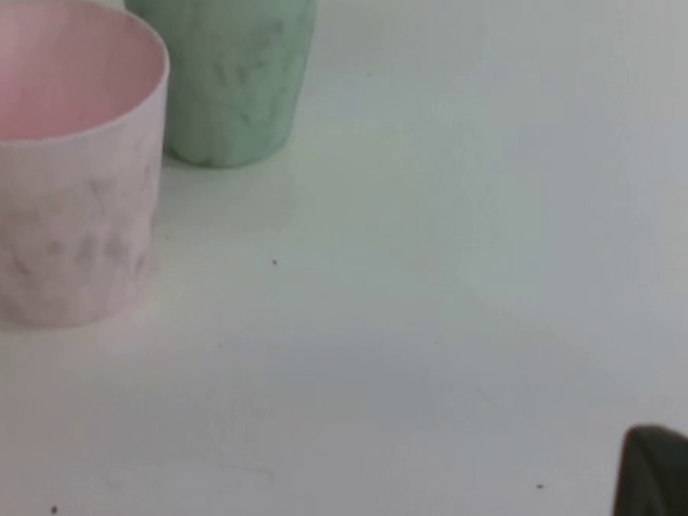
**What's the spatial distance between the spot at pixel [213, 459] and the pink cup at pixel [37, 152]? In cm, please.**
About 10.4 cm.

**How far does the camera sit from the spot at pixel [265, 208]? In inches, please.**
It's roughly 14.5 in from the lens.

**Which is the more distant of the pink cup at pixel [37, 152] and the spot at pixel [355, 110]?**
Probably the spot at pixel [355, 110].

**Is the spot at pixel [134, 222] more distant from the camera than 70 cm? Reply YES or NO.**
NO.

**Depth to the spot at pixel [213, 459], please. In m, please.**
0.283 m.

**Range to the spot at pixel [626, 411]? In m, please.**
It's about 0.314 m away.

